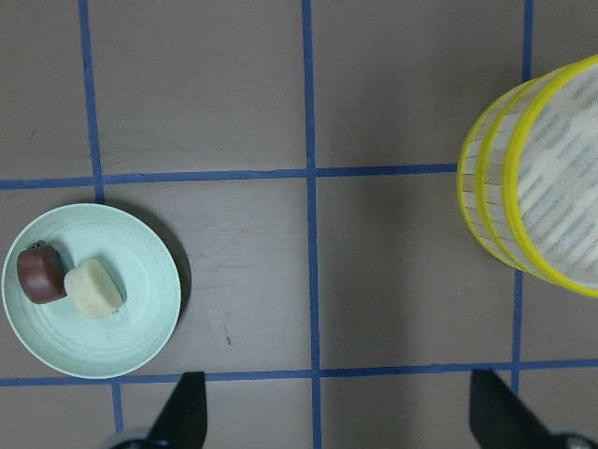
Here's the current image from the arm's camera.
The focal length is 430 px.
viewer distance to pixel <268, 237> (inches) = 20
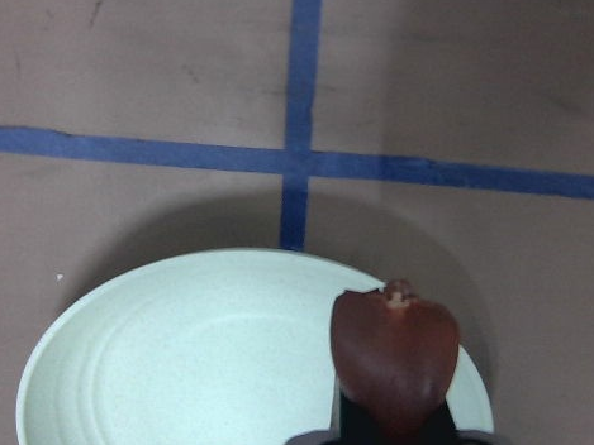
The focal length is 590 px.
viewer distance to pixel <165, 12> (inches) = 8
